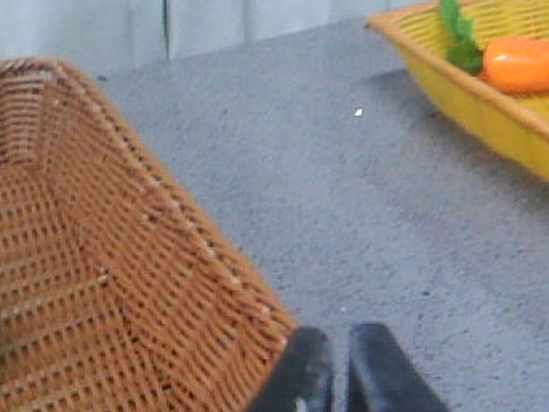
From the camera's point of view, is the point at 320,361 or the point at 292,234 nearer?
the point at 320,361

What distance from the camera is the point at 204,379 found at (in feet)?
1.091

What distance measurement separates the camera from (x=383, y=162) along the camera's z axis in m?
0.524

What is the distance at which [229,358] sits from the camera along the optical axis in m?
0.321

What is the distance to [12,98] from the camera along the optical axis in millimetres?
487

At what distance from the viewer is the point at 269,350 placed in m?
0.298

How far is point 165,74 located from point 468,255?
0.310 metres

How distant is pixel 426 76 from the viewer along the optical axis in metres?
0.532

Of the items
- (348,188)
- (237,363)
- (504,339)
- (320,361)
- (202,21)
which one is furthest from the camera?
(202,21)

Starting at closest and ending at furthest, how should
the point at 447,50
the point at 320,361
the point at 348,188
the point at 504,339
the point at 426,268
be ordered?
1. the point at 320,361
2. the point at 504,339
3. the point at 426,268
4. the point at 348,188
5. the point at 447,50

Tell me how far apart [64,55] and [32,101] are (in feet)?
0.412

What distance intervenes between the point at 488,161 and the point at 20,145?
299 millimetres

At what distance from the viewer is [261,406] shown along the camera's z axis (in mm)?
87

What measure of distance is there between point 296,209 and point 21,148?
17.2 cm

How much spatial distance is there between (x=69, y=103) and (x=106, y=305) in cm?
13.4

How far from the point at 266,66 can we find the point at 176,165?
0.166 m

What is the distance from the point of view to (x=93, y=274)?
1.354 ft

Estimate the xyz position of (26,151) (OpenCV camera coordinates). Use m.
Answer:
(-0.150, -0.033, 0.497)

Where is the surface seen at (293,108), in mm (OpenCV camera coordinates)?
(15, -73, 592)

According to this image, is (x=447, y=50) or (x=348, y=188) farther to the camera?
(x=447, y=50)

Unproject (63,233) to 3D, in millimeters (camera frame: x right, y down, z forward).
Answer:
(-115, 15, 444)

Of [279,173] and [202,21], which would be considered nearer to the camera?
[279,173]

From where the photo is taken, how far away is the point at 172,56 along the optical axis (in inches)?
26.00
